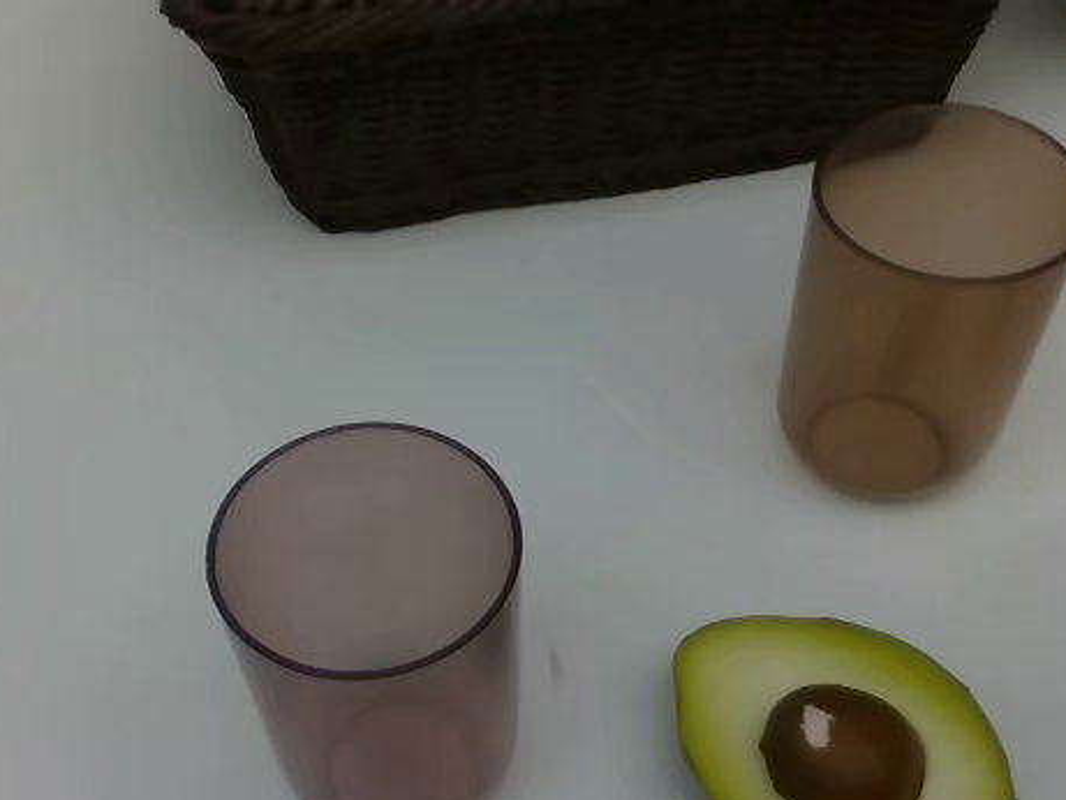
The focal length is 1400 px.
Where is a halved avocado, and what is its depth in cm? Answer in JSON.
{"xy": [847, 750], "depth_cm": 34.0}
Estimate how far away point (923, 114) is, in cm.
38.5
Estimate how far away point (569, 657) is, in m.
0.413
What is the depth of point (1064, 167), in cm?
37.1
